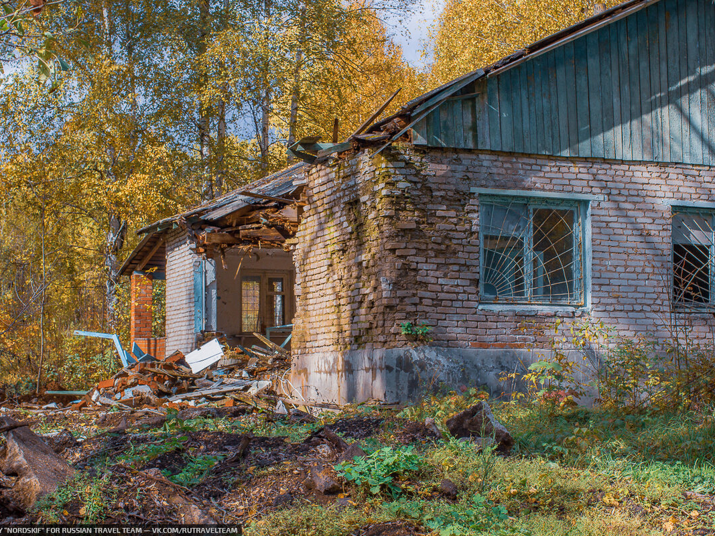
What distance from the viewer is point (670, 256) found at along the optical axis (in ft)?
30.7

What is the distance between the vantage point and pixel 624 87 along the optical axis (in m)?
9.56

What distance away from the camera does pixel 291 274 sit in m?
17.0

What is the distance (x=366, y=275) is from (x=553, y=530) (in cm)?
504

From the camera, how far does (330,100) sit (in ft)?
71.4

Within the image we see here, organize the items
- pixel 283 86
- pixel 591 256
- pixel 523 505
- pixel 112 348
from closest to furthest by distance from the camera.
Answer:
pixel 523 505 < pixel 591 256 < pixel 112 348 < pixel 283 86

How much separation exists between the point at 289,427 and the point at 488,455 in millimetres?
2408

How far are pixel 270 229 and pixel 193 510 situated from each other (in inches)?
314

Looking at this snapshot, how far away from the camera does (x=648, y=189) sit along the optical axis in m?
9.42

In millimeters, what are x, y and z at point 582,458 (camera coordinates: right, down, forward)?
(1839, 1557, 5554)

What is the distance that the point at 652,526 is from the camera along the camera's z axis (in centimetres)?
442

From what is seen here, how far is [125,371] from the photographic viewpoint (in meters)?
11.0

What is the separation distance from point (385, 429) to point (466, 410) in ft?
2.81

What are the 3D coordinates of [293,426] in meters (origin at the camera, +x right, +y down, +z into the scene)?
(-0.65, 1.63, 7.02)

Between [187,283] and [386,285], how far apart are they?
7939 millimetres

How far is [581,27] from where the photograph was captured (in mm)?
9226

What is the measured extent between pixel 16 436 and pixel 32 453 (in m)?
0.21

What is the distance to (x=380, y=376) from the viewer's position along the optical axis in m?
8.39

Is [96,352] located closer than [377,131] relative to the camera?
No

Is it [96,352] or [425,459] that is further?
[96,352]

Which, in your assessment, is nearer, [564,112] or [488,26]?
[564,112]

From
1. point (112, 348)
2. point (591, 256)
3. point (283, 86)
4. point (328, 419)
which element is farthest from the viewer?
point (283, 86)

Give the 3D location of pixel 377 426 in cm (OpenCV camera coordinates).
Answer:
(20, 156, 672)
